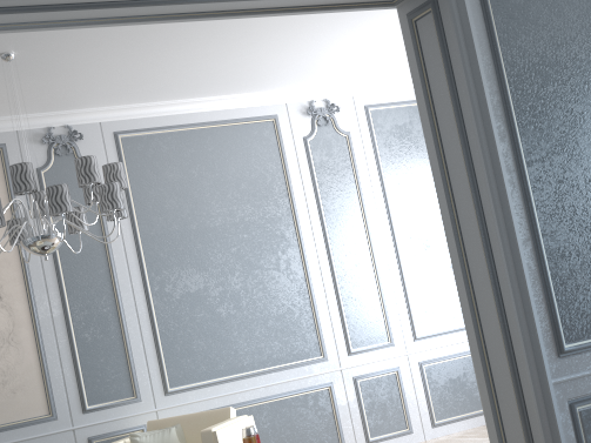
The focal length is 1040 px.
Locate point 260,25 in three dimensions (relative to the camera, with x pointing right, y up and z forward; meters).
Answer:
(-0.20, 1.11, 5.99)

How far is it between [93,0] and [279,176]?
14.4 ft

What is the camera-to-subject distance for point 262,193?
24.9 feet

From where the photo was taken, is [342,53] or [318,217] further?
[318,217]

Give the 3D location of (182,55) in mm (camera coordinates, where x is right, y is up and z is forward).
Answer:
(-675, 988, 6245)

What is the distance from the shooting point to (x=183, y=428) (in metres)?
6.45

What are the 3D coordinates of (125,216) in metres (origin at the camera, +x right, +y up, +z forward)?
(-0.92, 0.03, 5.59)

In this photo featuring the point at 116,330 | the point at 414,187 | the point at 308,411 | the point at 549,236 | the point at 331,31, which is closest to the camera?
the point at 549,236

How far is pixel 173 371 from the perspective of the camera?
701cm

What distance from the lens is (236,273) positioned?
7.37 m

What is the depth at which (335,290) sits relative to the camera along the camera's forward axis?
304 inches

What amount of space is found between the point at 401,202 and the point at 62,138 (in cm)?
269

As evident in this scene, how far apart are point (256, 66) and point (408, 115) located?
1.83 m

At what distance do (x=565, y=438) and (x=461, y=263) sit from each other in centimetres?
74

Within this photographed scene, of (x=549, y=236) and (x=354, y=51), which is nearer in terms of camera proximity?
(x=549, y=236)

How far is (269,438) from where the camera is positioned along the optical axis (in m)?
7.26

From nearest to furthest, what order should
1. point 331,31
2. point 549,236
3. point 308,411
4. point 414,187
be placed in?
point 549,236, point 331,31, point 308,411, point 414,187

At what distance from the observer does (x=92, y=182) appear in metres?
5.08

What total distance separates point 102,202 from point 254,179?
2466mm

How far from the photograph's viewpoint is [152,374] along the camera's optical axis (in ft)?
22.8

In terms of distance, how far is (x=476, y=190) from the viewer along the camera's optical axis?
3943 millimetres

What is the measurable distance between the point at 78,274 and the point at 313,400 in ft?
6.36

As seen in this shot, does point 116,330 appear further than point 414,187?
No
